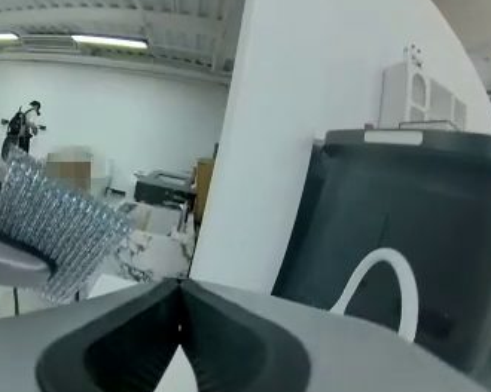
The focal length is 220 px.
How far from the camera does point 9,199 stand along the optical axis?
3.23 inches

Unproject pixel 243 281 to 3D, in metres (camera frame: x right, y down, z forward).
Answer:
(0.000, 0.254, 0.665)

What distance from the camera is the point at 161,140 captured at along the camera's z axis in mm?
3816

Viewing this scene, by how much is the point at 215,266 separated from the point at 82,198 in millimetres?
566

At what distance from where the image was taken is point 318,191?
683mm

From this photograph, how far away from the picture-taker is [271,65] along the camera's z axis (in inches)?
22.00

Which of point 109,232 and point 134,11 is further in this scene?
point 134,11

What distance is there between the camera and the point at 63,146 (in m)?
3.35

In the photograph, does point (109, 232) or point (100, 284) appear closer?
point (109, 232)

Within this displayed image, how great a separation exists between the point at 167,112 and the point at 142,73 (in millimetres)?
904

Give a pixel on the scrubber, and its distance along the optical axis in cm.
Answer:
(54,228), 10.1 cm

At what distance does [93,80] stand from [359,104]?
4289 millimetres

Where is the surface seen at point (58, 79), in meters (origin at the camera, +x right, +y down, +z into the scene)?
(-3.536, -2.253, 2.979)

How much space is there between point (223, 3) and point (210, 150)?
8.216 feet

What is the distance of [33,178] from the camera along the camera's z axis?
85 mm

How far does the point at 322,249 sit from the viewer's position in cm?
62.2

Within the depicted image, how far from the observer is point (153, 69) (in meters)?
3.34

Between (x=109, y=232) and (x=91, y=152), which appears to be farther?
(x=91, y=152)
